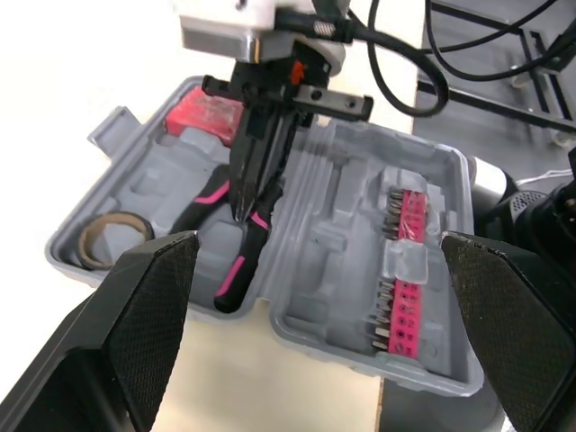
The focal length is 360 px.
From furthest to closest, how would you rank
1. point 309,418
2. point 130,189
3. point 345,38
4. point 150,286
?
point 130,189
point 309,418
point 345,38
point 150,286

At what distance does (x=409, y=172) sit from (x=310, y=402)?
179mm

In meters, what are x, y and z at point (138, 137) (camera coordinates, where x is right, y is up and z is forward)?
(-0.111, 0.056, 0.256)

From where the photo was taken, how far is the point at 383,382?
212 mm

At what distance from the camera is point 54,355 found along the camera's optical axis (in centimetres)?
5.4

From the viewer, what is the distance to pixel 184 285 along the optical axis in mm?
90

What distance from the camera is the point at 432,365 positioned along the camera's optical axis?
7.91 inches

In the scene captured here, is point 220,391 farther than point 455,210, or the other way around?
point 455,210

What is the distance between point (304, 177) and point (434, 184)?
11.1 cm

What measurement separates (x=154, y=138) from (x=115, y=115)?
0.033 metres

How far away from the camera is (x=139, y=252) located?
7.6cm

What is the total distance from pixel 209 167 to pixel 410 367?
18.6 centimetres

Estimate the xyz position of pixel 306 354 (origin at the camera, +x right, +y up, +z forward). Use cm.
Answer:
(0.9, -7.6, 19.4)

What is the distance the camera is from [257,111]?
201 mm

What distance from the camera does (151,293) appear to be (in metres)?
0.070

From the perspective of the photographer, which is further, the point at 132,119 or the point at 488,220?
the point at 488,220

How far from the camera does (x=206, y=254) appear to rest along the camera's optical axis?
0.220 metres

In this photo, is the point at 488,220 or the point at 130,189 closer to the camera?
the point at 130,189

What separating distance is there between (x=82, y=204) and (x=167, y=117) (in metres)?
0.096

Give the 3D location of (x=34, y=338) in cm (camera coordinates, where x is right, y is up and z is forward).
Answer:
(-13.1, -6.4, 17.9)

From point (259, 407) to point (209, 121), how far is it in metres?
0.200

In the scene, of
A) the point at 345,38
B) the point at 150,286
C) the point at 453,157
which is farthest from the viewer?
the point at 453,157

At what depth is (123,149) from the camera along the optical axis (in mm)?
244
